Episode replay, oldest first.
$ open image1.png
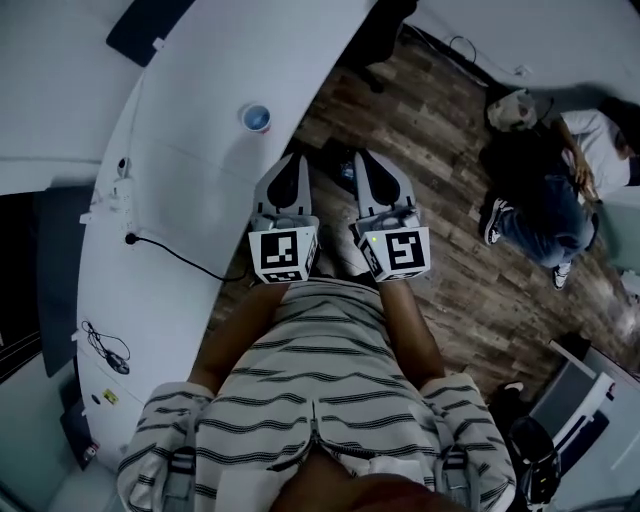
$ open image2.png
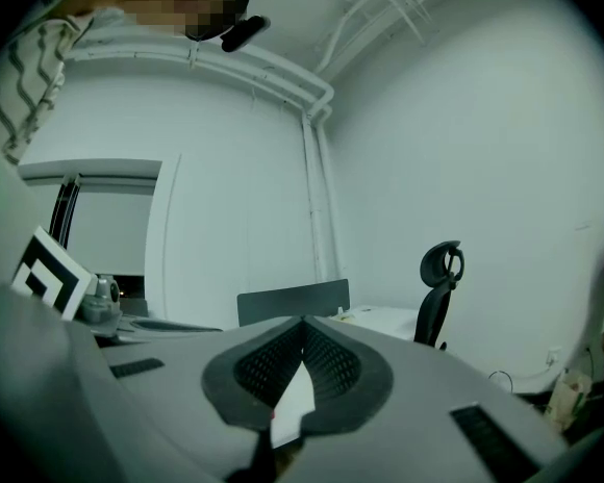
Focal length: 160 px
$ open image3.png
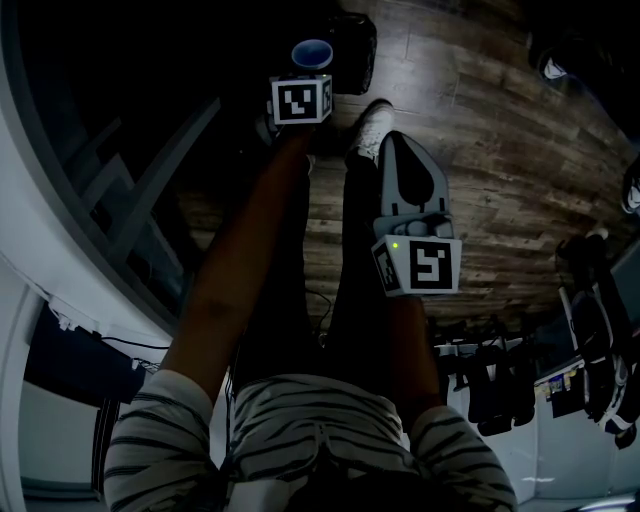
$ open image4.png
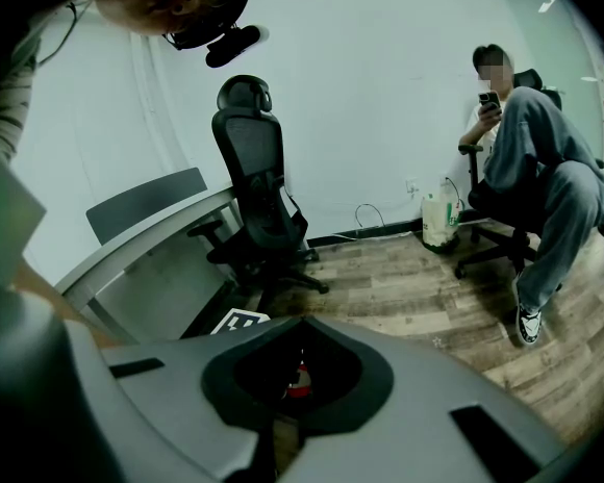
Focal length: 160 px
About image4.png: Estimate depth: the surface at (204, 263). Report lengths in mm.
1097 millimetres
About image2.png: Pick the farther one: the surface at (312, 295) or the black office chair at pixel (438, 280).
the surface at (312, 295)
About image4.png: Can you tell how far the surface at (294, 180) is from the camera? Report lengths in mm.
1115 millimetres
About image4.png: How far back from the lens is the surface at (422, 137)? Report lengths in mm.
750 millimetres
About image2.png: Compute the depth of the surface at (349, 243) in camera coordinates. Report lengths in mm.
1290 millimetres
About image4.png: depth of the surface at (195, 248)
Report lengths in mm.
1036 millimetres
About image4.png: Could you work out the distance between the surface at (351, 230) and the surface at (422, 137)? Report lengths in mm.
836 millimetres
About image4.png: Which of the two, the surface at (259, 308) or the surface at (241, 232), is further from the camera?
the surface at (241, 232)
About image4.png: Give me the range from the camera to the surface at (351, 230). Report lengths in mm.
1237 millimetres
